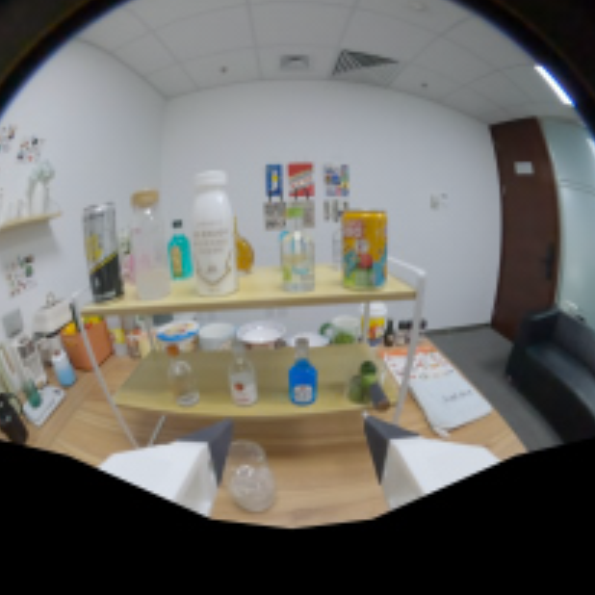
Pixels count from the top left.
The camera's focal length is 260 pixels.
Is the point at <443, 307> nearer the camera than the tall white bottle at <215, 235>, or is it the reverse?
The tall white bottle at <215, 235>.
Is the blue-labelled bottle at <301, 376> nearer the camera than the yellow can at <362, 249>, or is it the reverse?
The yellow can.
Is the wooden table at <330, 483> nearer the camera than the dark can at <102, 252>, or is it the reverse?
The dark can.
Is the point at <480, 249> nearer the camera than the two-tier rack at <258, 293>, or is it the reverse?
The two-tier rack at <258, 293>.
